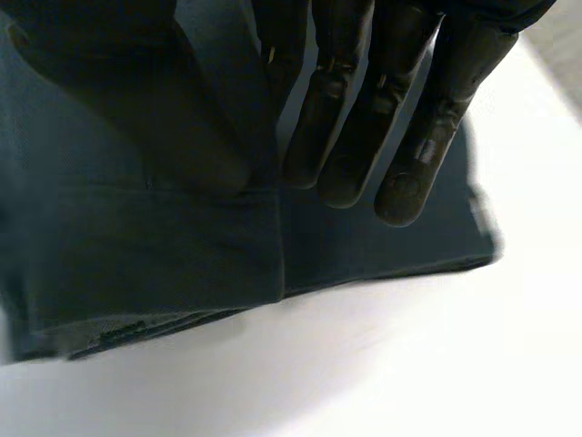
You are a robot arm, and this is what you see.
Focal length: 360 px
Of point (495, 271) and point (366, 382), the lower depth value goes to point (366, 382).
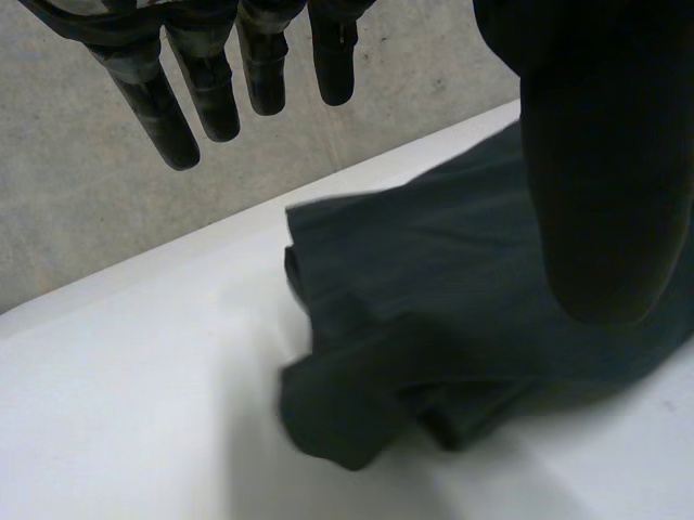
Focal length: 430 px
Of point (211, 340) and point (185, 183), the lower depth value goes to point (211, 340).
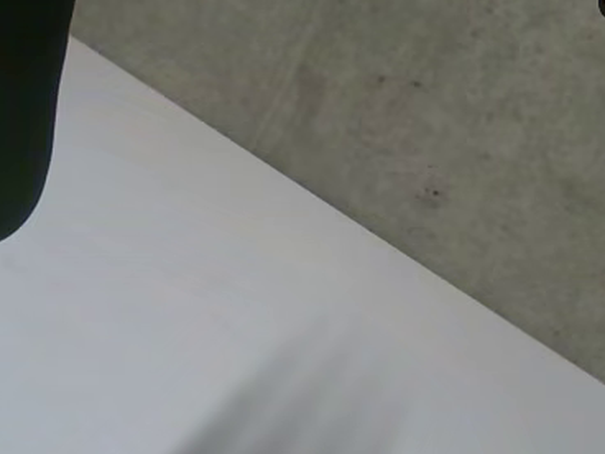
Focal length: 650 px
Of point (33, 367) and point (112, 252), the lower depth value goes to point (33, 367).
